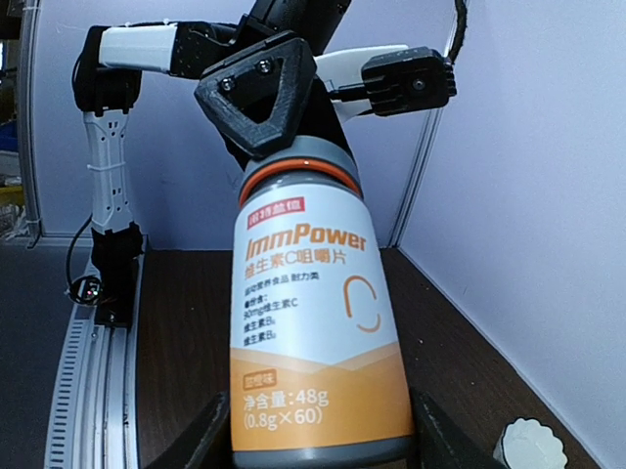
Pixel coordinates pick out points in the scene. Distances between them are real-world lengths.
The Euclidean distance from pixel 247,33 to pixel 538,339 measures 73.6 centimetres.
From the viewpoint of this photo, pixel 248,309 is 8.5 centimetres away.
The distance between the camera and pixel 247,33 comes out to 24.4 centimetres.
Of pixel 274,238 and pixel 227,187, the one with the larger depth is pixel 227,187.
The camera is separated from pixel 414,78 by 17.4 centimetres.
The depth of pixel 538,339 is 57.1 centimetres.
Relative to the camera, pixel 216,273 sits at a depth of 69.2 centimetres.
